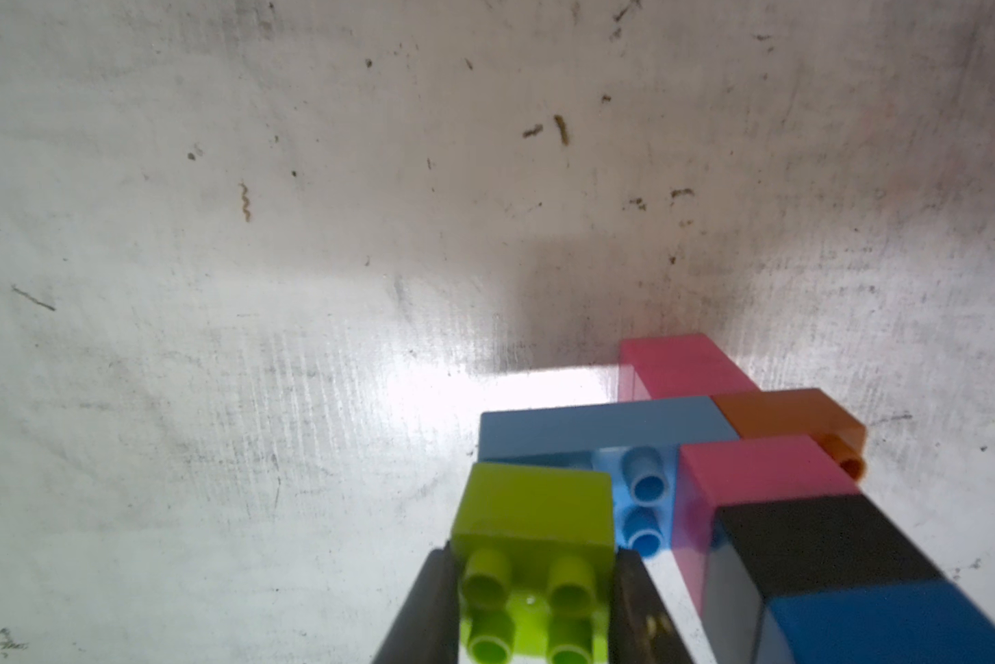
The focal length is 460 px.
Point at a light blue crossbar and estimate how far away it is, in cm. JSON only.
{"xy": [589, 426], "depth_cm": 11.9}
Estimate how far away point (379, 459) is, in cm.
17.0
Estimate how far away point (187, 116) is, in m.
0.13
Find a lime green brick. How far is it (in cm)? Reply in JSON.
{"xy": [534, 522], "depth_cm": 8.9}
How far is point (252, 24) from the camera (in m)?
0.12
